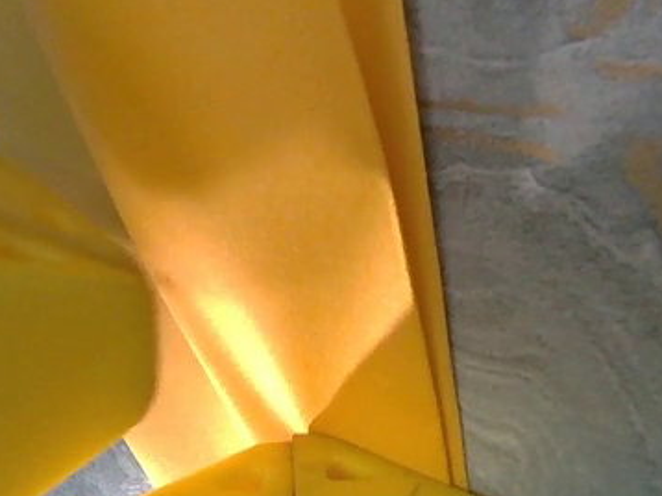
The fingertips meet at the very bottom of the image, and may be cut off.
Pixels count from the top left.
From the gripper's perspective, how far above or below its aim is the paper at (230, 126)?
4.4 cm up
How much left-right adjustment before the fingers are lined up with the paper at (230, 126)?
0.8 cm left
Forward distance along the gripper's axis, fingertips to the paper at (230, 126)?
0.9 cm
